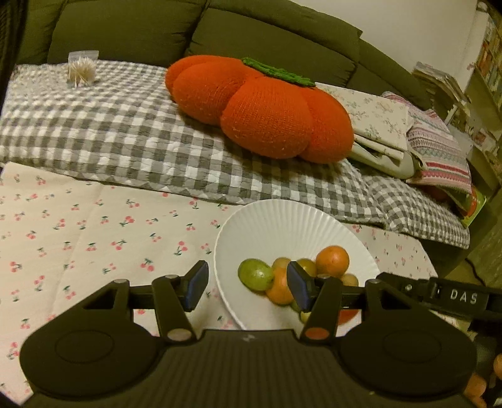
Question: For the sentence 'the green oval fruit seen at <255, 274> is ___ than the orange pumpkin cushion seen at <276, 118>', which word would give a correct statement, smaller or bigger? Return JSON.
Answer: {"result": "smaller"}

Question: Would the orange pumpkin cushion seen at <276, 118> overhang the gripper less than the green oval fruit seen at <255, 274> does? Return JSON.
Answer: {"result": "no"}

